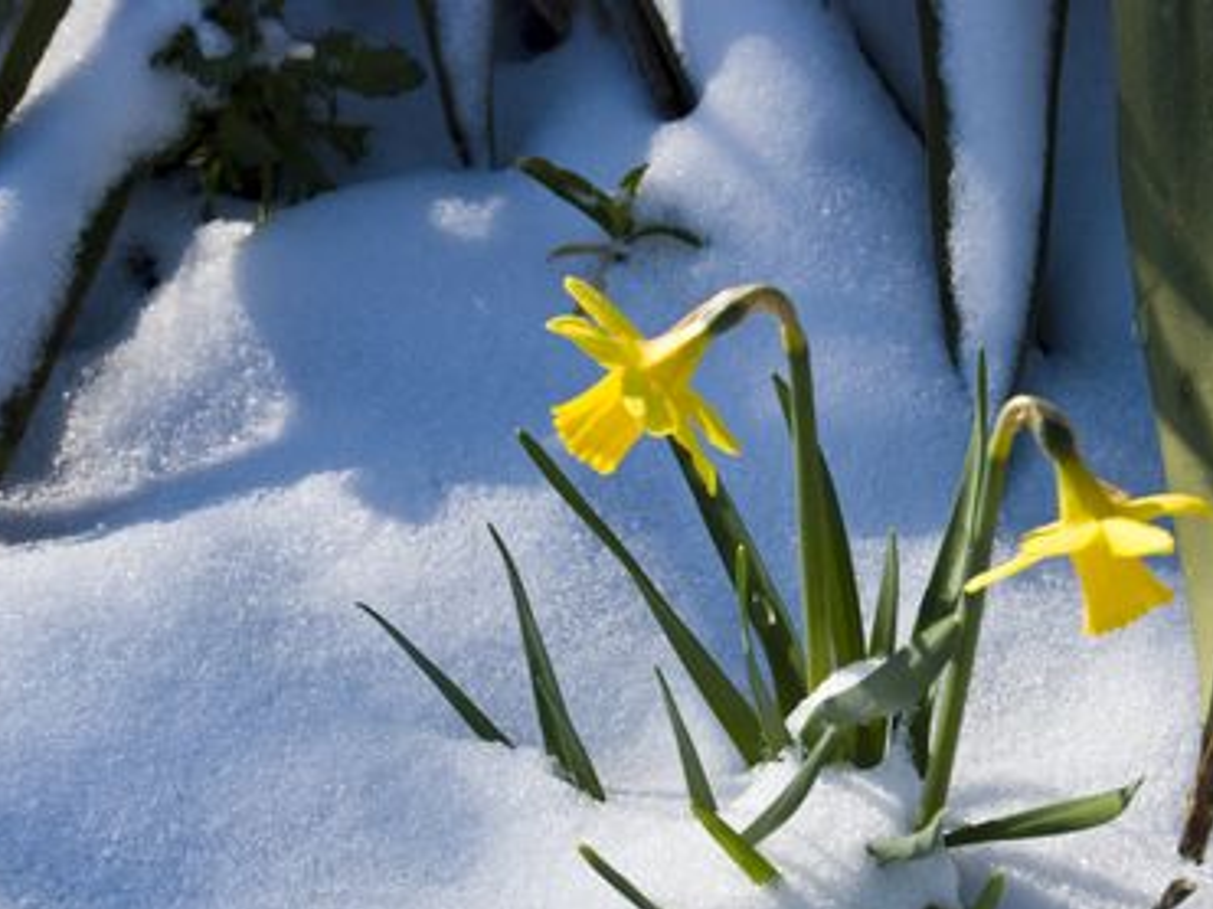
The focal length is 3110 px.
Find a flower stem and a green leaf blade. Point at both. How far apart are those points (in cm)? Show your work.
Flower stem: at (979, 600), depth: about 82.6 cm
Green leaf blade: at (665, 616), depth: about 86.6 cm
Offset across the image: about 8.1 cm
Depth offset = 86.6 - 82.6 = 4.0 cm
Straight-line distance = sqrt(offset across the image^2 + depth offset^2) = sqrt(8.1^2 + 4.0^2) = 9.0 cm
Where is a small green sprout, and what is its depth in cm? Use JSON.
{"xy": [603, 210], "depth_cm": 107.9}
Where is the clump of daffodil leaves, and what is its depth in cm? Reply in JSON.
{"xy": [822, 652], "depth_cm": 85.9}
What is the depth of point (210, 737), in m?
0.940
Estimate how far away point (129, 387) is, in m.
1.072
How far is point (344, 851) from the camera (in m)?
0.899
